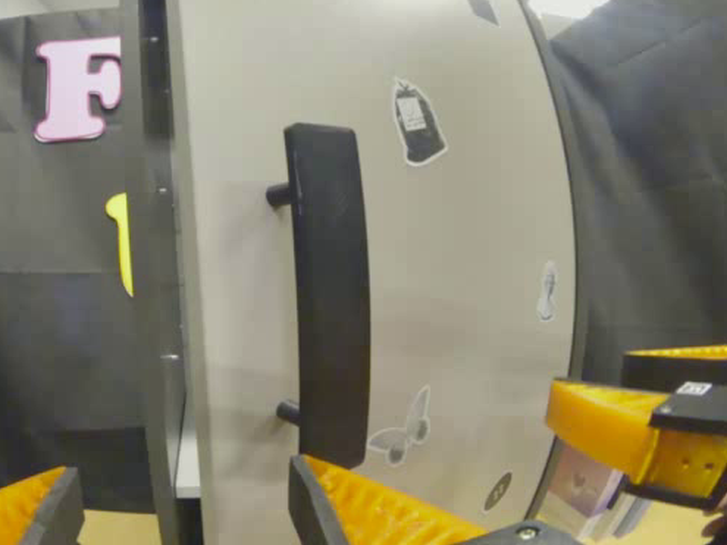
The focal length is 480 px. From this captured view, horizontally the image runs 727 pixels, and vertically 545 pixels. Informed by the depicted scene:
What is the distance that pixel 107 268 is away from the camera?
91.3 cm

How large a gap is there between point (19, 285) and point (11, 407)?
32.2 centimetres

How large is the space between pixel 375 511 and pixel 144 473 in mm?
991

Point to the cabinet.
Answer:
(146,273)

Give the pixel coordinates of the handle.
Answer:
(331, 290)

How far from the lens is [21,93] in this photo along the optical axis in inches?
34.13

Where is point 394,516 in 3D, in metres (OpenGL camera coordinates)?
(0.016, -0.074, -0.115)

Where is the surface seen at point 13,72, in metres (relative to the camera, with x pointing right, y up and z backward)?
(-0.866, 0.601, -0.862)

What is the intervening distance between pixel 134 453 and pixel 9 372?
1.136 ft

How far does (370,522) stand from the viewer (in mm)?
113

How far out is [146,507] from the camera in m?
0.88

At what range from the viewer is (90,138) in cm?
93.3

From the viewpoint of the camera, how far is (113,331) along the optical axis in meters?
0.89

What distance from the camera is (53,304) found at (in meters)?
0.84

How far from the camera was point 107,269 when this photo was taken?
35.91 inches
